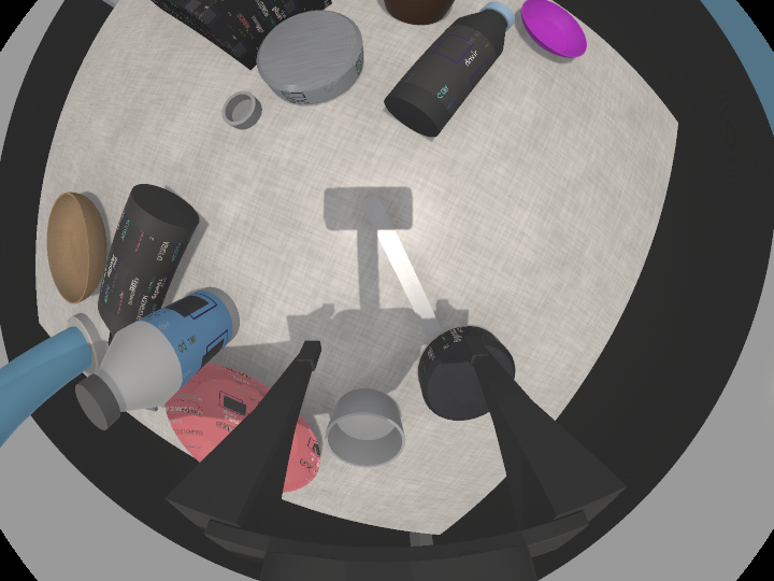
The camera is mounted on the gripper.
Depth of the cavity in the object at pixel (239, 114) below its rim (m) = 0.012
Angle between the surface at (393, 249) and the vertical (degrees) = 90
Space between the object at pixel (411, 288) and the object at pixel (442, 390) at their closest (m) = 0.005
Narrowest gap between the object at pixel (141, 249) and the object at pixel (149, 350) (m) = 0.018
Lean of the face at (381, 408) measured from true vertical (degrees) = 5
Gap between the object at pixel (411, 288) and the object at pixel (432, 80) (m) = 0.061
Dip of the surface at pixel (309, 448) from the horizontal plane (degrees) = 37
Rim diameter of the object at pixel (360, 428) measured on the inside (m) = 0.067
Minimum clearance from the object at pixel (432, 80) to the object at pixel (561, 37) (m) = 0.017
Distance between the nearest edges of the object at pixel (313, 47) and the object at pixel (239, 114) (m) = 0.015
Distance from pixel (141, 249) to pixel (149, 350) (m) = 0.086
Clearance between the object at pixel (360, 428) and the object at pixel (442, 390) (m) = 0.029
